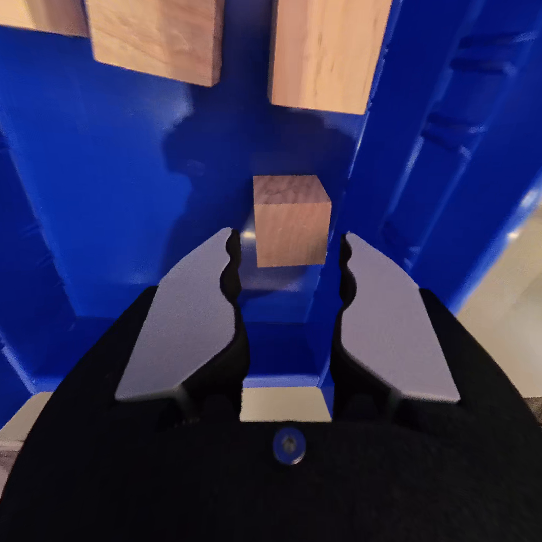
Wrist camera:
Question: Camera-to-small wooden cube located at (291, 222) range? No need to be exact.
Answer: The depth is 5 inches.

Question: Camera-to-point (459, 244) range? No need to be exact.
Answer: The depth is 4 inches.

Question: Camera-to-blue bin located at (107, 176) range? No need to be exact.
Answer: The depth is 6 inches.

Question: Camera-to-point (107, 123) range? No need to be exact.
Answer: The depth is 6 inches.

